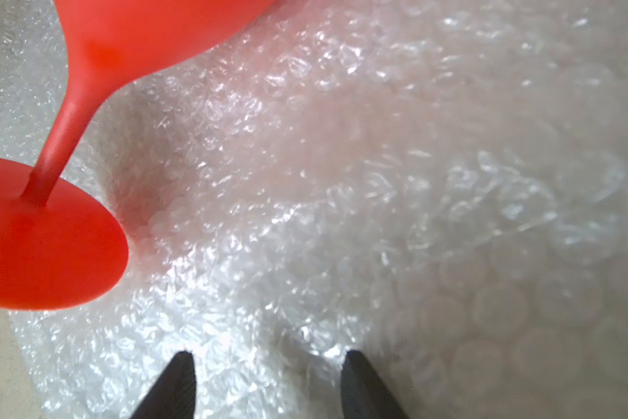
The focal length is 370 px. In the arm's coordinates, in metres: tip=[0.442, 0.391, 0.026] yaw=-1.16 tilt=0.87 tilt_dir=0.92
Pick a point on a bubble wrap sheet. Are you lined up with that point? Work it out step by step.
Bubble wrap sheet: at (467, 173)
Going straight down, the gripper lands at: (289, 364)
Gap right in the picture ≈ 0.050 m
Gap up in the picture ≈ 0.046 m
Picture right, in the arm's axes = (cos(yaw), sin(yaw)) = (cos(-1.16), sin(-1.16)) = (0.399, -0.917)
Picture up, in the arm's axes = (-sin(yaw), cos(yaw)) = (0.917, 0.399)
Move = gap right × picture right + gap up × picture up = 0.050 × (0.399, -0.917) + 0.046 × (0.917, 0.399) = (0.062, -0.027) m
New position = tip + move = (0.442, 0.391) + (0.062, -0.027) = (0.504, 0.364) m
Length of the move = √(0.062² + (-0.027)²) = 0.068 m
Lined up (within 0.02 m)? 0.068 ≥ 0.02, so no
